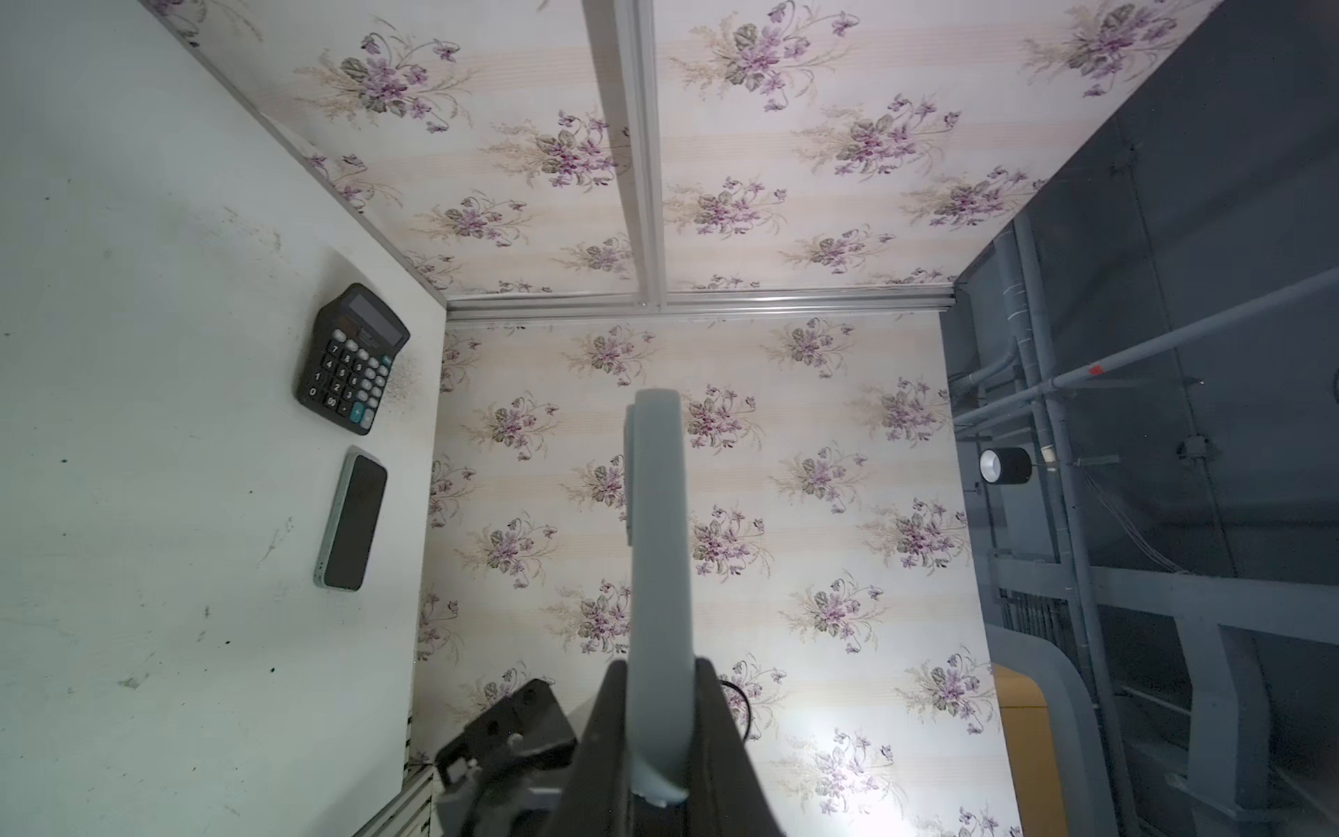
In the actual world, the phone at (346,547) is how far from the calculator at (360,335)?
23.8 cm.
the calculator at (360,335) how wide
10.7 cm.
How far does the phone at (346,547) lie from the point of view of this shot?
56.1 cm.
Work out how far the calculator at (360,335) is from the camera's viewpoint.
56.8 cm.
